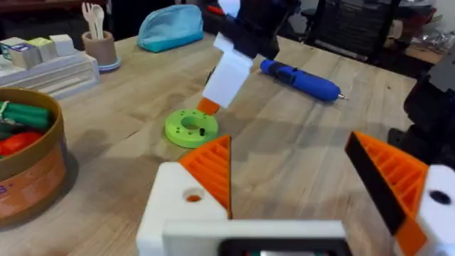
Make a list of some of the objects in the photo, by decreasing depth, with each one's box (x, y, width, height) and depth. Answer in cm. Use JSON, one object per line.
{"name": "black office chair", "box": [109, 0, 66, 40], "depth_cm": 236.8}
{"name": "black office chair", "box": [301, 0, 99, 63], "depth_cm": 156.2}
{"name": "blue zipper pouch", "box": [137, 4, 66, 49], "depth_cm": 70.1}
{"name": "blue electric screwdriver", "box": [260, 60, 86, 42], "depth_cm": 58.0}
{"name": "brown cup", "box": [82, 31, 35, 34], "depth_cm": 53.8}
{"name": "wooden fork", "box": [82, 2, 15, 38], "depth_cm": 53.7}
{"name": "small cardboard box", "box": [50, 34, 27, 23], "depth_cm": 47.3}
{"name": "small cardboard box", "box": [27, 38, 31, 24], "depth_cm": 45.2}
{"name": "green plastic ring", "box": [165, 110, 53, 39], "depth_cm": 44.4}
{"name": "small cardboard box", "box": [9, 43, 33, 26], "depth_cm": 41.8}
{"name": "green toy vegetable", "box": [3, 102, 48, 29], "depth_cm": 29.2}
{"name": "red toy vegetable", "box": [0, 132, 43, 24], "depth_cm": 27.9}
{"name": "brown round basket", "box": [0, 88, 66, 139], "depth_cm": 25.3}

